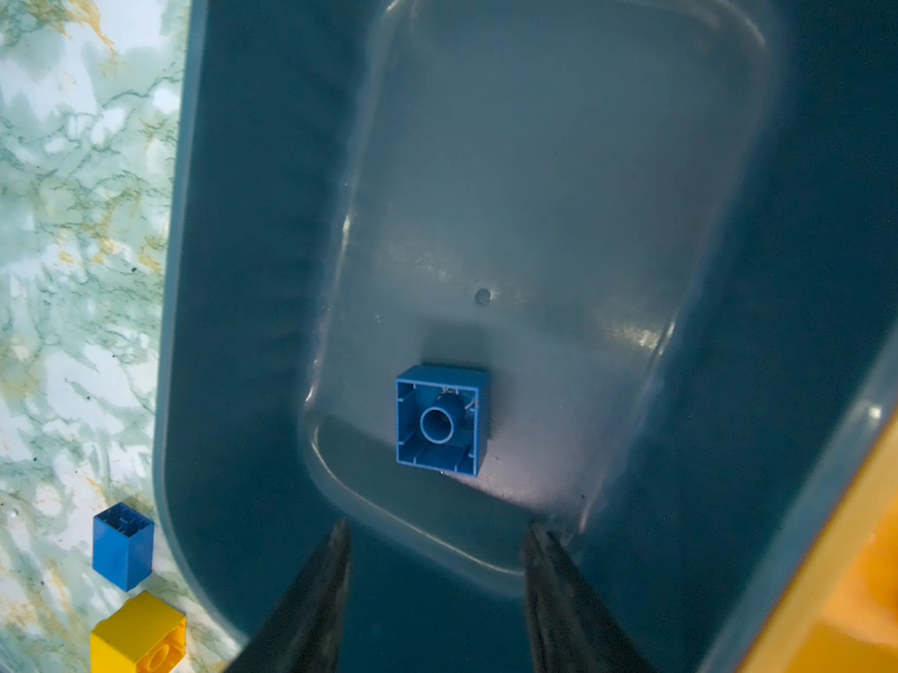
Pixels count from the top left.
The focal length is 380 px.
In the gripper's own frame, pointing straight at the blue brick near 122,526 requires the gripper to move down.
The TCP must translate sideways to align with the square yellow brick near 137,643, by 7.0 inches to the left.
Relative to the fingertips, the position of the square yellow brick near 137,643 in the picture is lower.
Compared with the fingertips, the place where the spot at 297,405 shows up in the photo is higher.
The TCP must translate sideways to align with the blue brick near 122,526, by 7.6 inches to the left.
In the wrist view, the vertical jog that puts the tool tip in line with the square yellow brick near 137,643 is 6.9 inches down.
